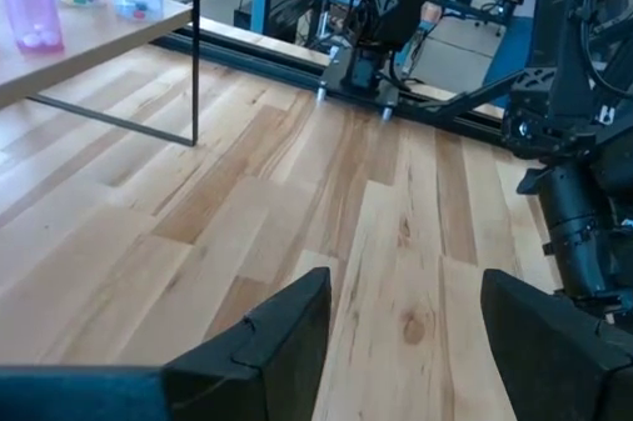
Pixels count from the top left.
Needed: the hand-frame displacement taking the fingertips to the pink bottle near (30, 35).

left 0.211 m, up 0.076 m, forward 0.157 m

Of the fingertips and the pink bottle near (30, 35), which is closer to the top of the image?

the pink bottle near (30, 35)

